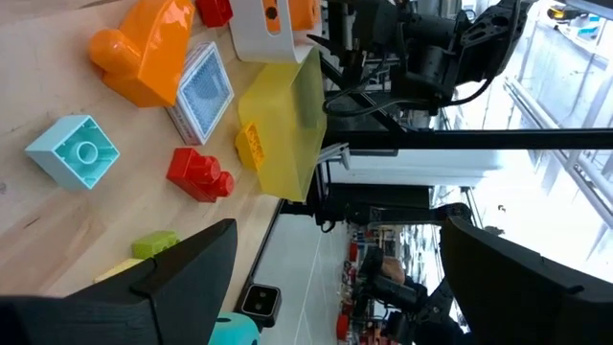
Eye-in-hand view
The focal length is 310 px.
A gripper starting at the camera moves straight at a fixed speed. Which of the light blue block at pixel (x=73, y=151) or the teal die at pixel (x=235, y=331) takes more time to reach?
The teal die
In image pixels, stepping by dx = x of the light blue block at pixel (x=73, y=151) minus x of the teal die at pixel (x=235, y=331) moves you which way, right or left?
Left
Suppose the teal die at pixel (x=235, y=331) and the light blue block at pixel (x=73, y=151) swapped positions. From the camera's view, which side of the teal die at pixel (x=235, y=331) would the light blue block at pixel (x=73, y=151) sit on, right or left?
Right
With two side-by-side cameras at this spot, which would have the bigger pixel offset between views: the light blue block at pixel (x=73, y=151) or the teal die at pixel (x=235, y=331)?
The light blue block
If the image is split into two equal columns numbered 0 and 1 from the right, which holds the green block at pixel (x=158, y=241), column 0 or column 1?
Column 1
